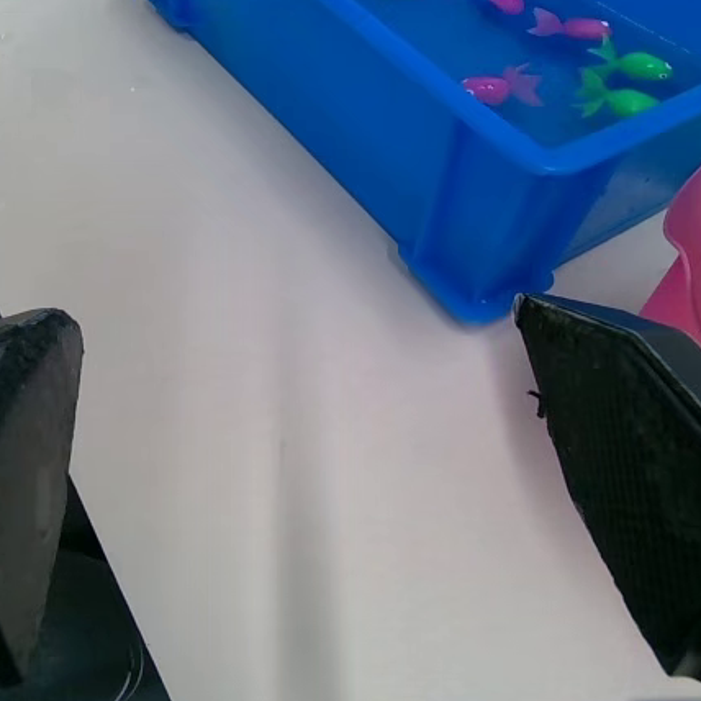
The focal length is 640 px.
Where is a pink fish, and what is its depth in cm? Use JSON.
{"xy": [508, 82], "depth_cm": 30.5}
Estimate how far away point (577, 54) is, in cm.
31.7
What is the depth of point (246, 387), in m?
0.23
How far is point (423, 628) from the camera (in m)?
0.18
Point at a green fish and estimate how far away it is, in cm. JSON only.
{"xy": [618, 99], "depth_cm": 29.1}
